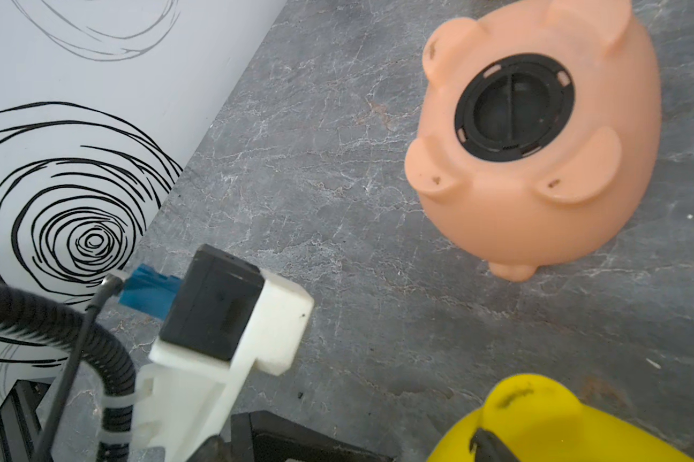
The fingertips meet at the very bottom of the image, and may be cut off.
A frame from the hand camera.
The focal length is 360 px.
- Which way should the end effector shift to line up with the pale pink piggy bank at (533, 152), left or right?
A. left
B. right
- B
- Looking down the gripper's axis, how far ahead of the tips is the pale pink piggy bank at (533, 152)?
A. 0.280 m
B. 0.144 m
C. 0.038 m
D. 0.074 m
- D
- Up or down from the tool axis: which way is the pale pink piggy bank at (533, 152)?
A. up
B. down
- A
